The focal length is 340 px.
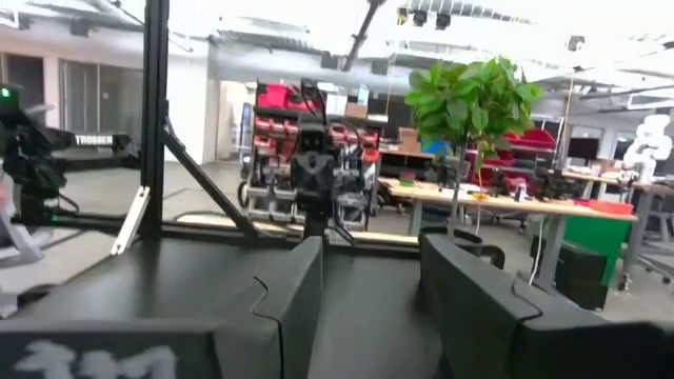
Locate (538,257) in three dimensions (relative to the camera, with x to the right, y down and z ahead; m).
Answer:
(1.657, 0.545, 2.808)

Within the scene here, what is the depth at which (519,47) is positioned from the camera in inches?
176.68

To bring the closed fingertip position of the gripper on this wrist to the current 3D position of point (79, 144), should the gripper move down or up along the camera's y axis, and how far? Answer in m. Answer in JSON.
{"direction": "up", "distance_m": 0.120}

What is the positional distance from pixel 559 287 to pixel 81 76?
626.4 centimetres

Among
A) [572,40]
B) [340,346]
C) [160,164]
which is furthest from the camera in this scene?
[572,40]

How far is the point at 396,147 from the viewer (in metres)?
4.242

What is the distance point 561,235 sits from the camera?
2.678m

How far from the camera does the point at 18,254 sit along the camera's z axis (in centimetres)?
145.1

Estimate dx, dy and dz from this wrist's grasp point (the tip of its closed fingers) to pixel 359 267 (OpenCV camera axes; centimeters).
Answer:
(3.2, 13.7, 58.9)

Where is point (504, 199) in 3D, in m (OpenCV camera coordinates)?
(1.179, 0.055, 2.410)

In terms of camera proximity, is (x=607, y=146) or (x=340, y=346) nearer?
(x=340, y=346)

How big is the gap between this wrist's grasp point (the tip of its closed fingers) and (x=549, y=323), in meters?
0.059

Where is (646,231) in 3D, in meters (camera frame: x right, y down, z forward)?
(2.957, 0.379, 3.249)

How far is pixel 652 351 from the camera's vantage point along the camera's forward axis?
36mm

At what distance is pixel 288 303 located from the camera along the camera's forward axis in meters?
0.064

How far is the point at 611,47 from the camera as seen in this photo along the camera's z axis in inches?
165.91

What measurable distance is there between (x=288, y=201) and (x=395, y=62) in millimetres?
3472

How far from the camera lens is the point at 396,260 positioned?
764mm

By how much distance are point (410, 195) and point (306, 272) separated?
2.251 metres

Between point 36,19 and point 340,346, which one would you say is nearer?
point 340,346

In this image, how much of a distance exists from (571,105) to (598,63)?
0.594 metres

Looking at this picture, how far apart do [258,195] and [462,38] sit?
12.350 ft

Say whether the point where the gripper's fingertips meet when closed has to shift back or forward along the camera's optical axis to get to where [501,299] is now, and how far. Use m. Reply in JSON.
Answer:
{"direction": "back", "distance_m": 0.044}

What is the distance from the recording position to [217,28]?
4.978 metres

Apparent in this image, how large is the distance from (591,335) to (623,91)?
20.174 feet

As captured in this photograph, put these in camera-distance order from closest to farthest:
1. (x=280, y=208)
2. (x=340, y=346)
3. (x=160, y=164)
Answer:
(x=340, y=346)
(x=160, y=164)
(x=280, y=208)

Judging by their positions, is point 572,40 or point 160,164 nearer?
point 160,164
